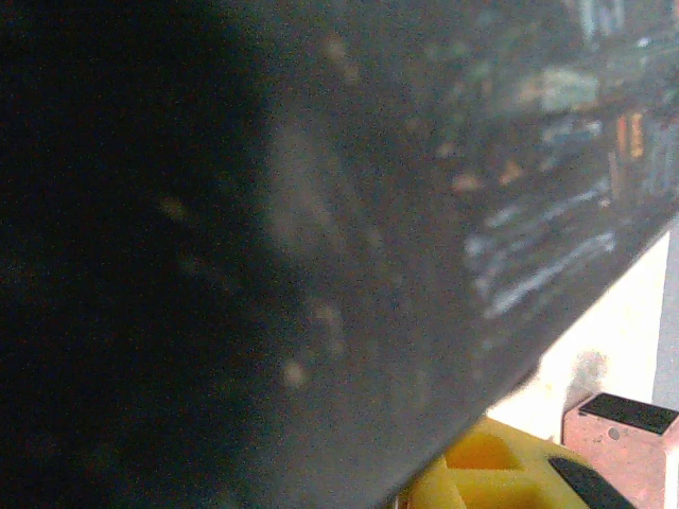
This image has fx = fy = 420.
Assess if pixel x=576, y=456 is at a larger distance from the camera than pixel x=673, y=337.
no

need distance pixel x=602, y=386 to pixel x=673, y=337
In m, please.
The distance from pixel x=602, y=386 to pixel x=673, y=337 is 0.241 m.

please estimate depth for pixel x=607, y=341
In m, please.
Along the camera's viewing axis, pixel x=607, y=341 is 0.306 m out.

Does pixel x=602, y=386 sit beyond the 0.5 m mark from the camera?
no

